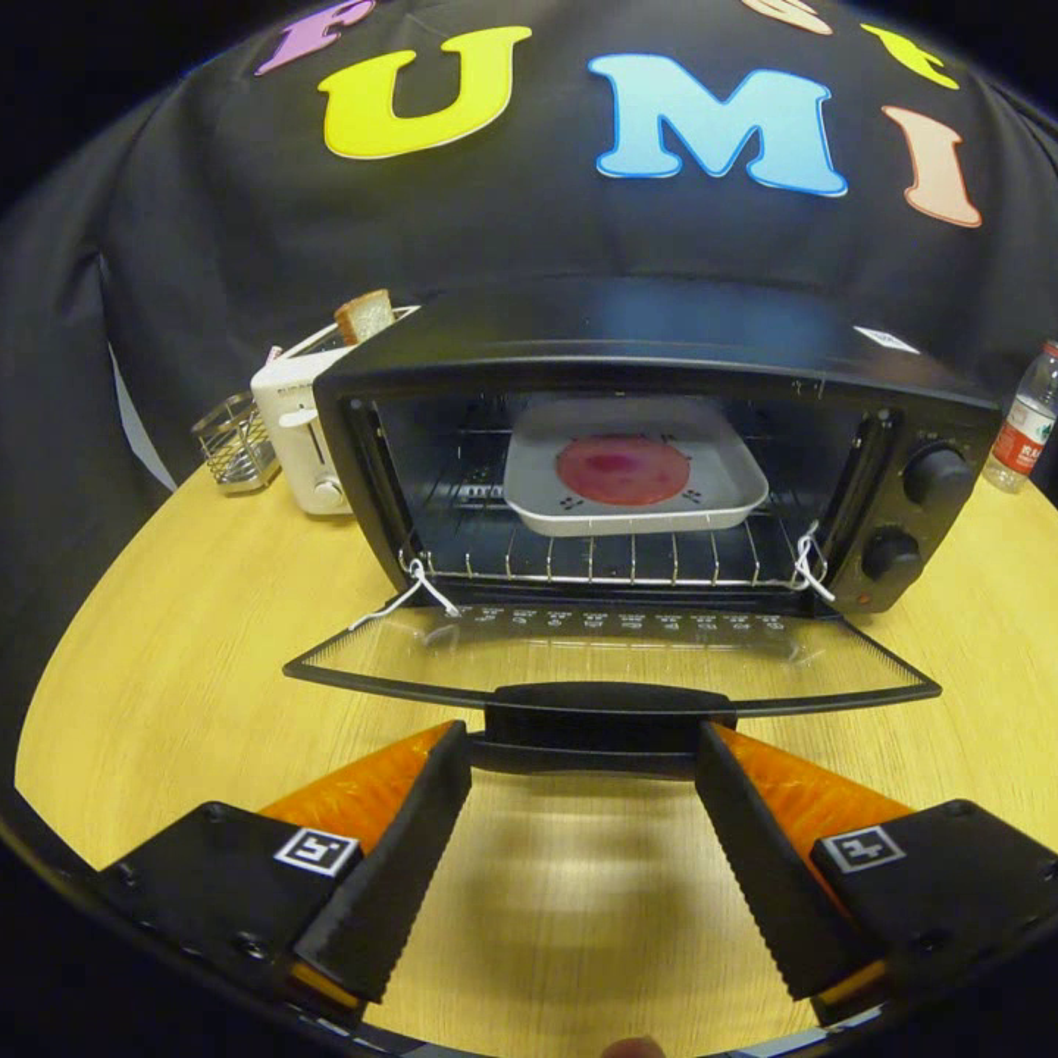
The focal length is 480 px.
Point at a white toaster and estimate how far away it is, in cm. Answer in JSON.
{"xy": [300, 432], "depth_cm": 26.8}
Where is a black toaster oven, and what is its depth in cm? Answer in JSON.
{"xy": [667, 353], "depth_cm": 15.6}
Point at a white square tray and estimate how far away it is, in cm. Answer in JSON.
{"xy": [551, 507], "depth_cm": 26.3}
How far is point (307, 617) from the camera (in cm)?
26.5
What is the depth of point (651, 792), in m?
0.20
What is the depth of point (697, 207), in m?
0.46
